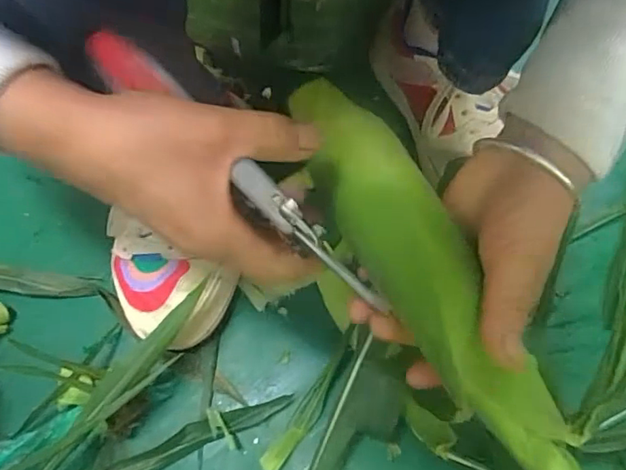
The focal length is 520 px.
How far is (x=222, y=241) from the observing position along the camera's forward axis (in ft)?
0.822

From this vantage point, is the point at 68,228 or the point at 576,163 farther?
the point at 68,228

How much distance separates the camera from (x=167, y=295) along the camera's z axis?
1.378ft

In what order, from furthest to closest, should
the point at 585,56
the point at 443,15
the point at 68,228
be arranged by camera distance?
the point at 68,228 → the point at 443,15 → the point at 585,56

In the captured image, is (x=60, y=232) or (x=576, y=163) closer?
(x=576, y=163)

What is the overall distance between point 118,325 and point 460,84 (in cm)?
33.8

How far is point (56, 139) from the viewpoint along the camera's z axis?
23.1 centimetres

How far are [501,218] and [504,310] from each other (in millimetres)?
51

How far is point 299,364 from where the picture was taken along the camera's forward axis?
0.432 m

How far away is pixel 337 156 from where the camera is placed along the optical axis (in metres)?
0.290

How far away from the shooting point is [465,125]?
1.446 feet

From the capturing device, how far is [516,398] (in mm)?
232

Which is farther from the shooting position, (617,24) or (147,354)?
(147,354)

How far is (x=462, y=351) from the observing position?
0.790ft

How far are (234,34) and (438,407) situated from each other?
15.71 inches

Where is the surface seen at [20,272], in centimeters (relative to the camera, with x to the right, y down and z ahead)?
(-27.0, 3.6, 50.0)

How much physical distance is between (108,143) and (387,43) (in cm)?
34.2

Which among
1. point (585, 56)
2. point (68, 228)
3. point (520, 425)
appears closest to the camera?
point (520, 425)

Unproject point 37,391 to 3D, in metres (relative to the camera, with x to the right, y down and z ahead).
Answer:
(-0.233, 0.134, 0.450)

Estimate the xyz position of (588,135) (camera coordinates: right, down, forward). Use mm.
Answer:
(137, -49, 256)

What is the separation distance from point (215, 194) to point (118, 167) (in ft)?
0.138

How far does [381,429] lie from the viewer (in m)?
0.378

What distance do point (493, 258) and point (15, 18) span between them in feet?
0.808
